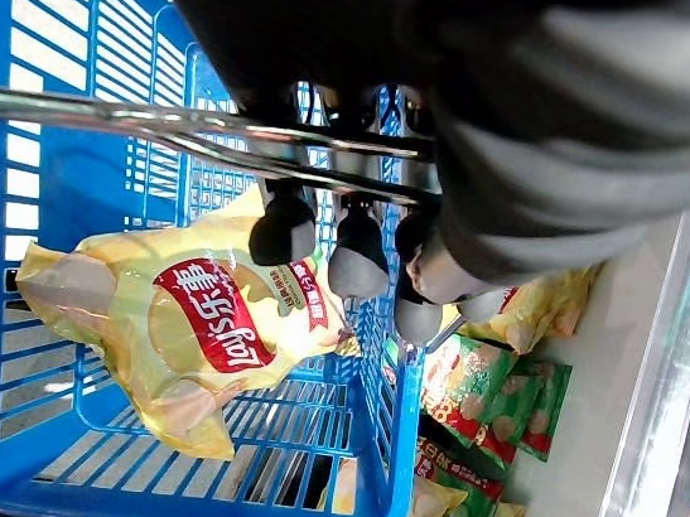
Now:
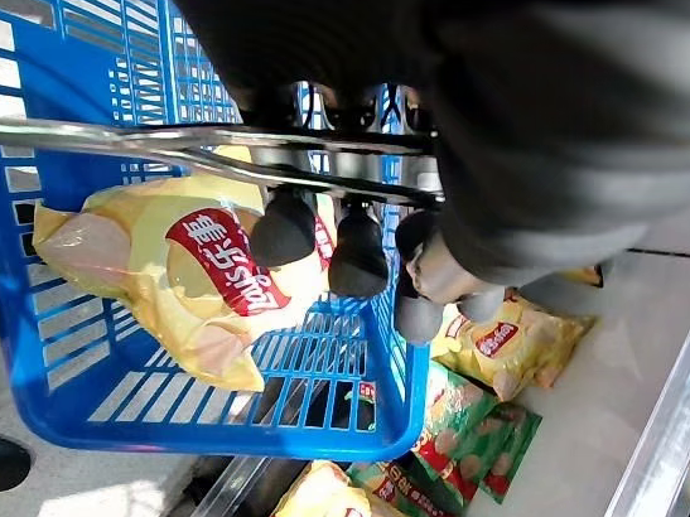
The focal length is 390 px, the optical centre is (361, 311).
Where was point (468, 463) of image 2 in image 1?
[501, 425]
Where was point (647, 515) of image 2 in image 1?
[671, 419]
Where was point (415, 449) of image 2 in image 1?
[442, 420]
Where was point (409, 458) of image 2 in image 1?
[438, 430]
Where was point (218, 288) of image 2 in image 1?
moved
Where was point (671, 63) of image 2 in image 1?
on the gripper
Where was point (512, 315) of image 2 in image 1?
hidden
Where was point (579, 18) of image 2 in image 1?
on the gripper
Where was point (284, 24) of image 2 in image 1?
on the gripper
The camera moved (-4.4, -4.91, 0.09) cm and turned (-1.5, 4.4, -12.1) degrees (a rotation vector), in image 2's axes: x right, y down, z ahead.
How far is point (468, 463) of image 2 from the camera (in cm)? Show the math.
Match in image 1: (501, 425)
Lens distortion: small
Corrected for the turn = (501, 425) rotated by (1.5, -4.4, 12.1) degrees = (442, 435)
Parallax in y = 435 − 463 = -28 px
Pixels from centre = 435 − 311 = 124 px
Depth = (focal length × move down − pixels from centre × move ahead) / parallax = (390 × (-4.91) − 124 × 0.09) / (-28) = (-1914.9 − 11.16) / (-28) = -1926.06 / (-28) = 68.8 cm
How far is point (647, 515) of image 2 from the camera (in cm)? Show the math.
Match in image 1: (671, 419)
Lens distortion: small
Corrected for the turn = (671, 419) rotated by (1.5, -4.4, 12.1) degrees = (597, 458)
Parallax in y = 458 − 515 = -57 px
Pixels from centre = 458 − 311 = 147 px
Depth = (focal length × move down − pixels from centre × move ahead) / parallax = (390 × (-4.91) − 147 × 0.09) / (-57) = (-1914.9 − 13.23) / (-57) = -1928.13 / (-57) = 33.8 cm
